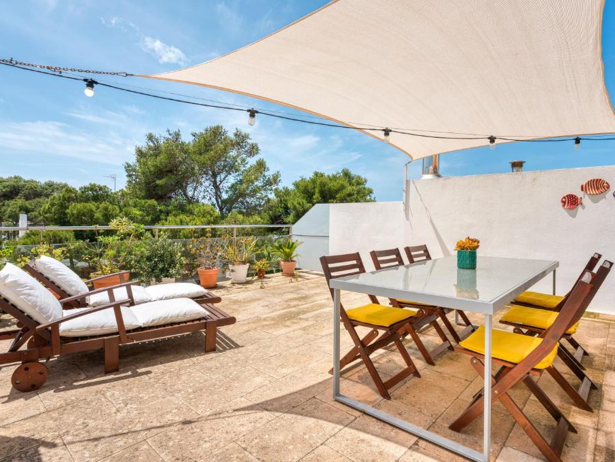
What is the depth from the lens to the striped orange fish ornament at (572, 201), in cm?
490.2
